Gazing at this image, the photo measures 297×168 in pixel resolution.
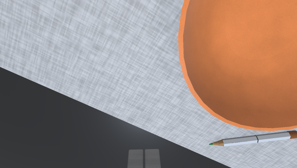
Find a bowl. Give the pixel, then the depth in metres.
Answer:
(241, 60), 0.147 metres

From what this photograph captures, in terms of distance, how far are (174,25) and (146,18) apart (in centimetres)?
2.5

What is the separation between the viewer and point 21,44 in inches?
5.76

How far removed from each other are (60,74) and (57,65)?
0.033ft

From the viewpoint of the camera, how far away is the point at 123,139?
0.666 feet

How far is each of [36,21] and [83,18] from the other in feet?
0.13

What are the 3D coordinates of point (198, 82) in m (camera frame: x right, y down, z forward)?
(0.038, -0.001, 0.122)

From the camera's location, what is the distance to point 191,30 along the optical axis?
11.2cm

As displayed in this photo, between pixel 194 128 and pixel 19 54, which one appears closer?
pixel 19 54

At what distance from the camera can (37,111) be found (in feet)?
0.60

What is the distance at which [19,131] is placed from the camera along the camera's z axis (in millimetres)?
198

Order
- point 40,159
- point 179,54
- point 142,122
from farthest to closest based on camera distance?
point 40,159, point 142,122, point 179,54

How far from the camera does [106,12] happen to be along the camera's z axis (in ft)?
0.43

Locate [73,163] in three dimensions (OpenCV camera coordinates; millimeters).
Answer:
(-107, 114, 227)

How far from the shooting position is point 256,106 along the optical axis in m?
0.14

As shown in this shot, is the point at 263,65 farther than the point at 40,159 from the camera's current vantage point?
No

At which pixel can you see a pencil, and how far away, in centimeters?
(256, 138), 19.0 centimeters

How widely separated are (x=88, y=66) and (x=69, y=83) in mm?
29

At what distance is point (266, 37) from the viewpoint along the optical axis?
0.14 metres
